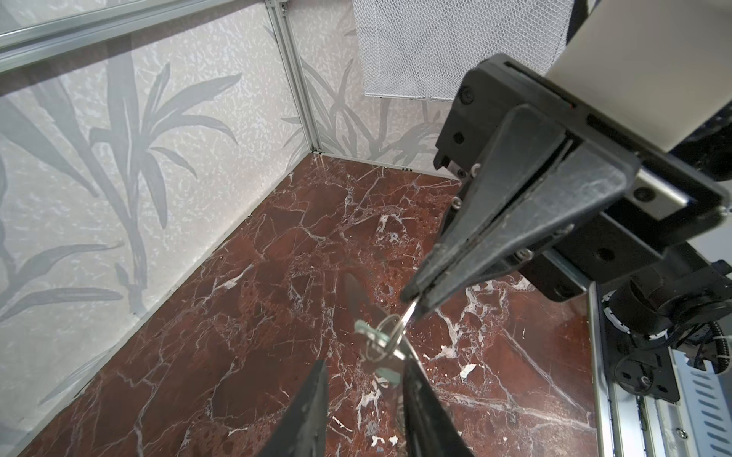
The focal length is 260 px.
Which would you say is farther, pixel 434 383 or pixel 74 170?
pixel 74 170

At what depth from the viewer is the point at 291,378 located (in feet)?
1.279

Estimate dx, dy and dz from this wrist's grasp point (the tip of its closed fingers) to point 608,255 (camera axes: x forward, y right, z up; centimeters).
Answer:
(1.7, 10.6, 4.0)

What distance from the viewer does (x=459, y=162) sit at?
0.472 ft

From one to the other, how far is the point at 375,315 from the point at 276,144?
1.785 feet

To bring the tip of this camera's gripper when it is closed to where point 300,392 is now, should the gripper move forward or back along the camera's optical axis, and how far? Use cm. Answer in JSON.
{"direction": "back", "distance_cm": 1.8}

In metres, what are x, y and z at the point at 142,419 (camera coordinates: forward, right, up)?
(0.379, -0.330, -0.265)

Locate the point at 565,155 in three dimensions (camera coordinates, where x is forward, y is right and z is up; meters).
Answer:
(0.090, 0.071, 0.024)

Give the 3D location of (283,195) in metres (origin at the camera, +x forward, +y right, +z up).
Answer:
(0.682, -0.216, 0.080)

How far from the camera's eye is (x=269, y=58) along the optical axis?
0.648 metres

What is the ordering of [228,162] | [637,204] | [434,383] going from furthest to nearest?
[228,162] > [434,383] > [637,204]

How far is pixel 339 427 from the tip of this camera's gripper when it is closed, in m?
0.322

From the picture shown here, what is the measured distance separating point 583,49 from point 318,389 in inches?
5.73

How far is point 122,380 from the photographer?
0.420 meters

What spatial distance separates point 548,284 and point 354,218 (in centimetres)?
48.2

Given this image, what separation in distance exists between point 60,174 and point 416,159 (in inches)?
28.17

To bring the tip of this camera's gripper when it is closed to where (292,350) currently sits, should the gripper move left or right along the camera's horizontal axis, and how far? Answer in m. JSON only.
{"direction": "left", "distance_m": 0.117}

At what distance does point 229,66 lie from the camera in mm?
564

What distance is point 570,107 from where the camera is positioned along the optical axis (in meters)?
0.100

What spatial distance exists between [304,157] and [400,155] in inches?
11.60

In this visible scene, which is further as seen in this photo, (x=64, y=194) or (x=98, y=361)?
(x=98, y=361)

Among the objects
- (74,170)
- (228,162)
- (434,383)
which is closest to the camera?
(434,383)

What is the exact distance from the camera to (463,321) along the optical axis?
0.413 m

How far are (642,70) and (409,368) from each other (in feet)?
0.405

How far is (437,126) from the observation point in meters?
0.661

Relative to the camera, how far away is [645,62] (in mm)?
86
